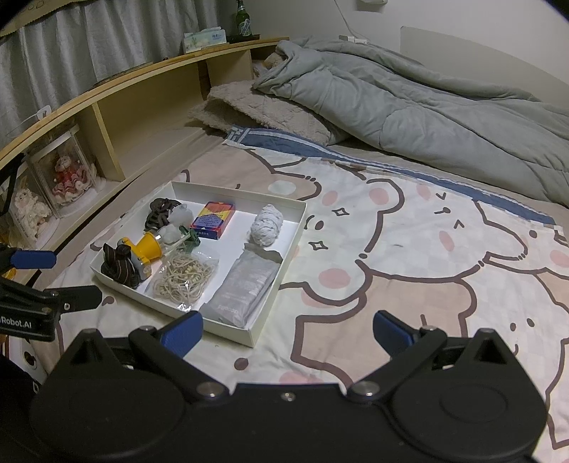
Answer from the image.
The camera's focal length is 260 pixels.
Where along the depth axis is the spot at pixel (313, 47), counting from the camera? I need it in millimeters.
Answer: Looks like 780 millimeters.
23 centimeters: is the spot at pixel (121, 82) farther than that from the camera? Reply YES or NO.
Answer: YES
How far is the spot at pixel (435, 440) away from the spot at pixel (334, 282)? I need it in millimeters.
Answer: Somewhere around 363 millimeters.
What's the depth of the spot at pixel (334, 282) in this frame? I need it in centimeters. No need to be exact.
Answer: About 40 centimeters.
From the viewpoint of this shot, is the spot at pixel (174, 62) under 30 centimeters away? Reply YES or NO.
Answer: NO
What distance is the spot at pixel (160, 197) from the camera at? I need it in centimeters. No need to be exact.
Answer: I'd say 52 centimeters.
